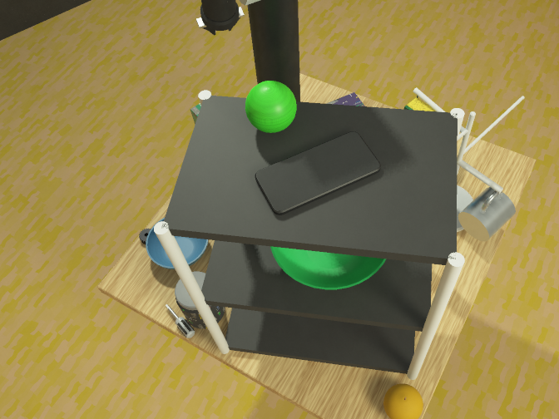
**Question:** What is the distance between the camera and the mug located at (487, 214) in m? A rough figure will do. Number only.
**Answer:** 1.04

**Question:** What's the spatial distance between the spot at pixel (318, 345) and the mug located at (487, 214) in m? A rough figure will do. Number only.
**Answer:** 0.40

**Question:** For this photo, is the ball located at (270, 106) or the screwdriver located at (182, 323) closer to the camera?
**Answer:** ball

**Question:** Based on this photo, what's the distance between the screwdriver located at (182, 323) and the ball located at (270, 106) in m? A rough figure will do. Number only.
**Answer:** 0.54

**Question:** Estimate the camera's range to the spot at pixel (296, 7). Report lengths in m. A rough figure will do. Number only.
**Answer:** 0.75

